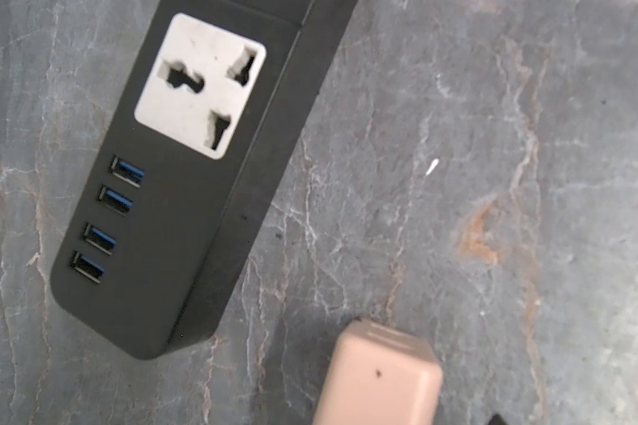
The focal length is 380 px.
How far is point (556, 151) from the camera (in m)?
0.117
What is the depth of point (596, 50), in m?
0.116
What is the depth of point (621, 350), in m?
0.110
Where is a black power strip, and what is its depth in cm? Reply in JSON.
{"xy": [251, 19], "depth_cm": 11.1}
